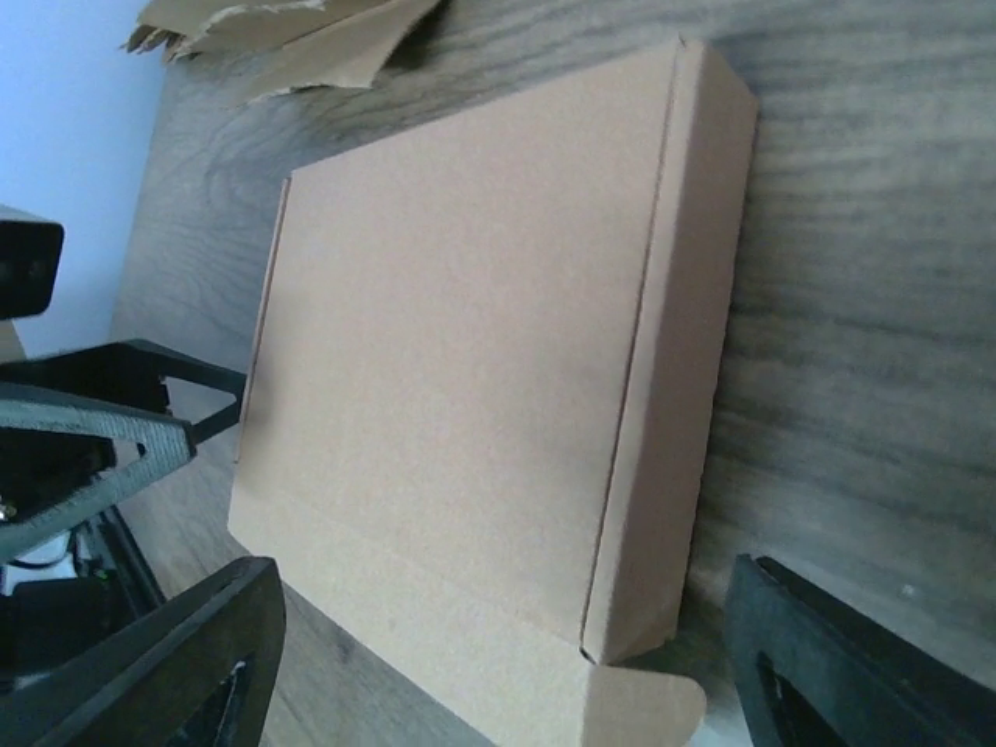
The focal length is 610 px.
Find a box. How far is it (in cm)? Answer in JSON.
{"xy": [492, 312], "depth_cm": 15.7}
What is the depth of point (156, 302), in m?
0.51
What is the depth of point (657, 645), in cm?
13.7
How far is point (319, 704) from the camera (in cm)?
25.1
